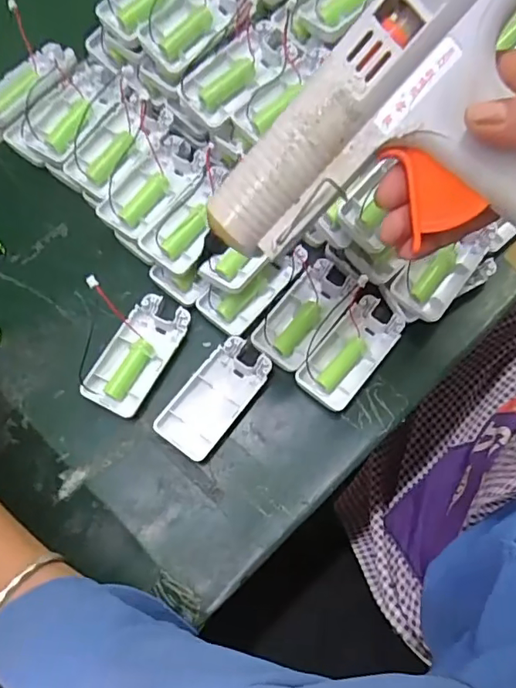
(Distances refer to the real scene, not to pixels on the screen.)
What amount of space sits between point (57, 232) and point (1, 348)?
10.8 centimetres

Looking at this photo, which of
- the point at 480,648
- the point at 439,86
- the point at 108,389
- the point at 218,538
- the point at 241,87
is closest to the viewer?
the point at 480,648

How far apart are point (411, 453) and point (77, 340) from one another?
39.8cm

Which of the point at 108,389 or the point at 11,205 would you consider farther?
the point at 11,205

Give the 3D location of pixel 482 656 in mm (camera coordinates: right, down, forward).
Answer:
(102, 143, 203)

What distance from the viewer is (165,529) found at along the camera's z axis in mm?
354

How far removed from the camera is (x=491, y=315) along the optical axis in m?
0.416

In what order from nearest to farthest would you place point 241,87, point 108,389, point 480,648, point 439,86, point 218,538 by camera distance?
point 480,648 < point 439,86 < point 218,538 < point 108,389 < point 241,87

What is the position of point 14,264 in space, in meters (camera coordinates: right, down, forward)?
(-0.194, -0.055, 0.443)

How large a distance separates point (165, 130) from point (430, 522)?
0.449 m

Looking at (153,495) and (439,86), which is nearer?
(439,86)

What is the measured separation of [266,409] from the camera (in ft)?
1.281

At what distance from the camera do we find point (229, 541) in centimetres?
34.9

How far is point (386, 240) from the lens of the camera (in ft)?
0.873

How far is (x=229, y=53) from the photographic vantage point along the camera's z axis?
43.8 cm

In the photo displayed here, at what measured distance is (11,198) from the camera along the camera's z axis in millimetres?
466

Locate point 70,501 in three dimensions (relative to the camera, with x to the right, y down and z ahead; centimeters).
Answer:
(-13.3, 12.0, 36.5)

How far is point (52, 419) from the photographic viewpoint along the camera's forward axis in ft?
1.274

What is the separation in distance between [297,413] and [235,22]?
12.60 inches

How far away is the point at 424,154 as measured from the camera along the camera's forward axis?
0.258m

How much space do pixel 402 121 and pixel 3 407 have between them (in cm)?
33.3

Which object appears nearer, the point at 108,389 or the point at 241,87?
the point at 108,389

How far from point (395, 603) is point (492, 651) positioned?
28.1 cm
